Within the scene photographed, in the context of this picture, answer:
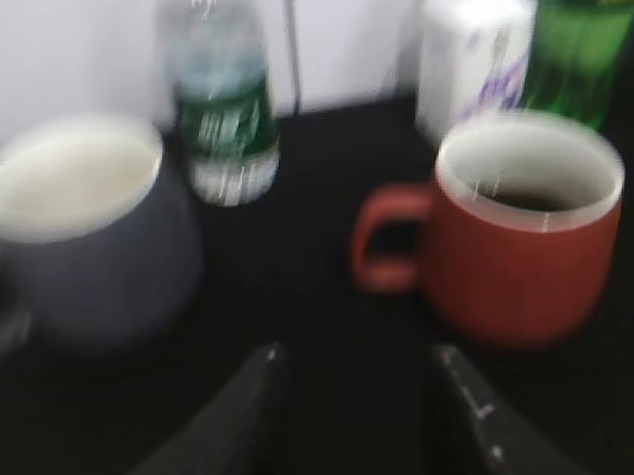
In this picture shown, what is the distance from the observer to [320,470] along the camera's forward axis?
24.8 cm

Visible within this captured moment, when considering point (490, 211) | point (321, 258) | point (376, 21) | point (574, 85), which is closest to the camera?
point (490, 211)

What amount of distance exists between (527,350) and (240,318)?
5.57 inches

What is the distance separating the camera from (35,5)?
380 millimetres

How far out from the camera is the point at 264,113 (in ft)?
1.178

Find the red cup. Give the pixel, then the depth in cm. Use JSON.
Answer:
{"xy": [517, 241], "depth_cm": 24.0}

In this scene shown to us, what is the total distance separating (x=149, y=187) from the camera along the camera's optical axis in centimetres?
26.2

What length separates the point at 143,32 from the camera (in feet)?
1.326

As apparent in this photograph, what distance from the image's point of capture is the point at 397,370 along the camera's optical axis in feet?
0.922

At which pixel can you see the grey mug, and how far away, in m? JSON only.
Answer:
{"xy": [81, 236], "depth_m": 0.245}

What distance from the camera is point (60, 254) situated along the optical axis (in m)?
0.247

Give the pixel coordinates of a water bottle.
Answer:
(223, 108)

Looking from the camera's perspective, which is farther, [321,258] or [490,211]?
[321,258]

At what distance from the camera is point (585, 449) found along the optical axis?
0.248 meters

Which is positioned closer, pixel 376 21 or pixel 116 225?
pixel 116 225

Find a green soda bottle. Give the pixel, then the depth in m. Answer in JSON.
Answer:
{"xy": [584, 26], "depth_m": 0.357}

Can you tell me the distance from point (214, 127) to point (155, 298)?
11.1 cm

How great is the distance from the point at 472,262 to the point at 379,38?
0.796 feet

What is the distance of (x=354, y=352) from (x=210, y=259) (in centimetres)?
10.3

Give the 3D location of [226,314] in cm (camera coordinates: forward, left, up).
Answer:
(31.1, 4.6, -3.9)

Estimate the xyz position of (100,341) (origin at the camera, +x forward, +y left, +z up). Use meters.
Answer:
(0.286, 0.100, -0.048)
